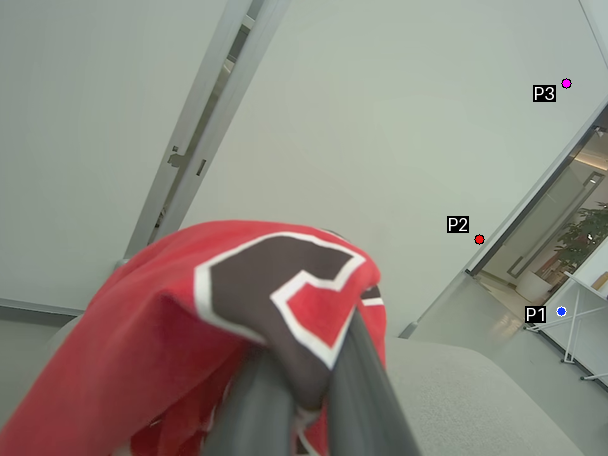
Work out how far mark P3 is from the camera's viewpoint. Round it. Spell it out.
eighty-two centimetres
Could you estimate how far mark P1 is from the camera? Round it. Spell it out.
three hundred twenty-five centimetres
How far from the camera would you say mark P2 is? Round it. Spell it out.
one hundred nine centimetres
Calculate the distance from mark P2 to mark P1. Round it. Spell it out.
three hundred eleven centimetres
